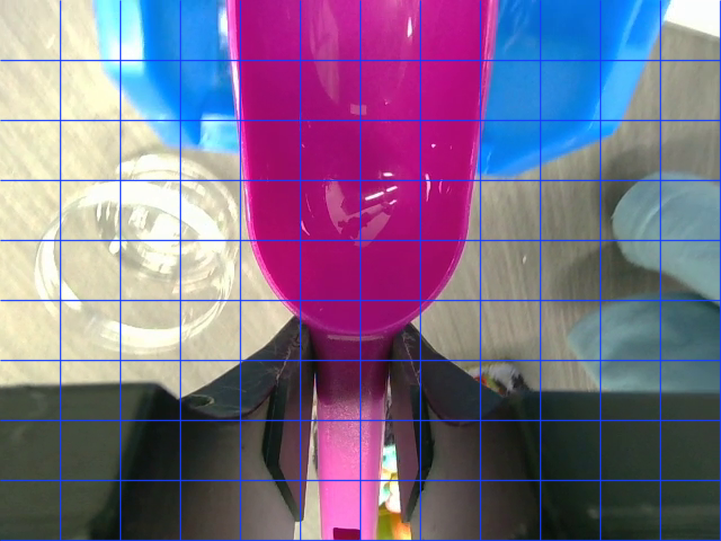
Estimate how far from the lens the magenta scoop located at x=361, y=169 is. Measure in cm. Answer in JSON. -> {"result_cm": 11.3}
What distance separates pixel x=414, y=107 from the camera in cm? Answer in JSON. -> {"result_cm": 10.6}
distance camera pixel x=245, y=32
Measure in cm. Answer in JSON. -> {"result_cm": 9.4}
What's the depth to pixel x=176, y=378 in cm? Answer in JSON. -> {"result_cm": 31.3}
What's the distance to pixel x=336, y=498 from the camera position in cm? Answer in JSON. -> {"result_cm": 14.1}
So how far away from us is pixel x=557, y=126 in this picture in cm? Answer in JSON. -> {"result_cm": 15.2}
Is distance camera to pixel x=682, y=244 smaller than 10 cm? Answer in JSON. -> {"result": false}
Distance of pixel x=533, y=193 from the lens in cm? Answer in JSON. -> {"result_cm": 27.5}
